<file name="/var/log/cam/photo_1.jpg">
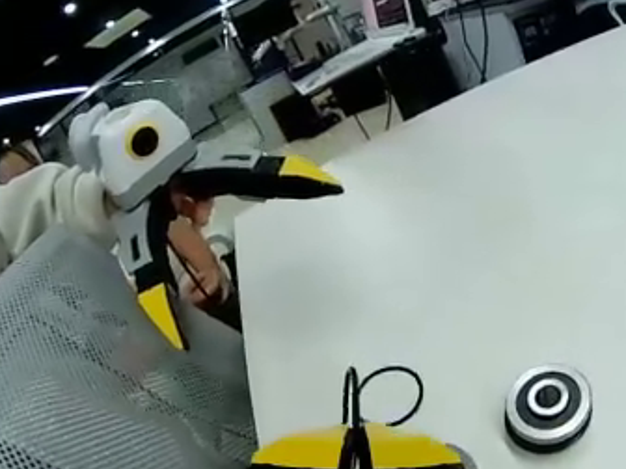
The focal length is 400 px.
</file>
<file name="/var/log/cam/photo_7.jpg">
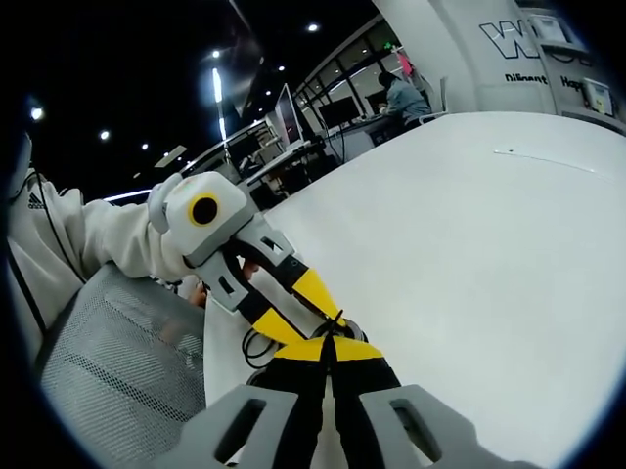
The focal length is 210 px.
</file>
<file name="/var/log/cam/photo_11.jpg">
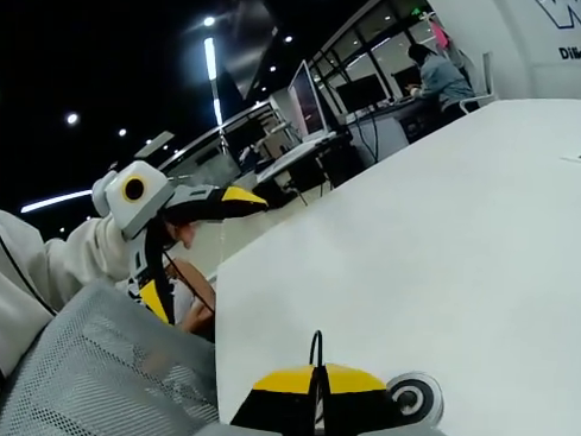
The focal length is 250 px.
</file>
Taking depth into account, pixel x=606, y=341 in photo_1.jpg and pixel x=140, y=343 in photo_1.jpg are 29.7 cm apart.
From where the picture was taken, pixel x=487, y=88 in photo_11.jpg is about 137.1 cm away.
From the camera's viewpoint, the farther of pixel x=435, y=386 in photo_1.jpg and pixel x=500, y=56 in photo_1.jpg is pixel x=500, y=56 in photo_1.jpg.
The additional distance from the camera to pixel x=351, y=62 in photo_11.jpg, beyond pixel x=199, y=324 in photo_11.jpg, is 321.6 cm.
